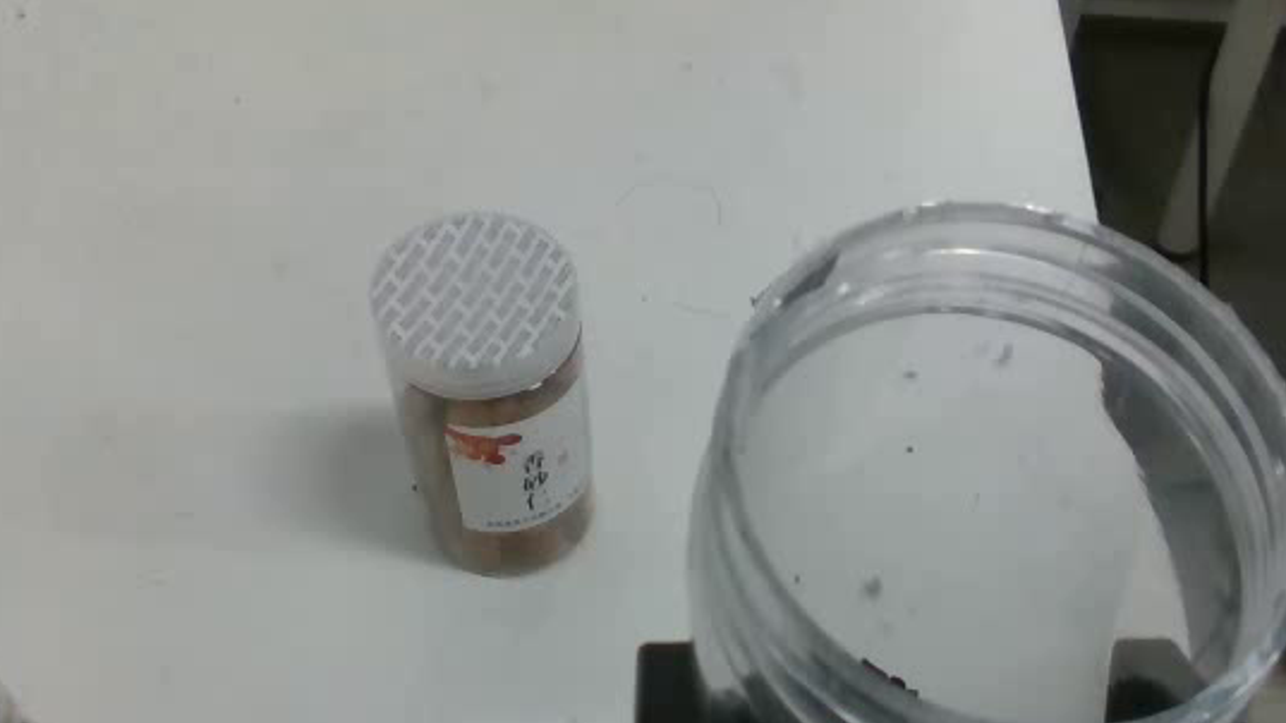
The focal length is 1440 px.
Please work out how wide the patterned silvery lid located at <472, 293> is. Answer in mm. 61 millimetres
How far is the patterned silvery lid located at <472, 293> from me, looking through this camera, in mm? 444 millimetres
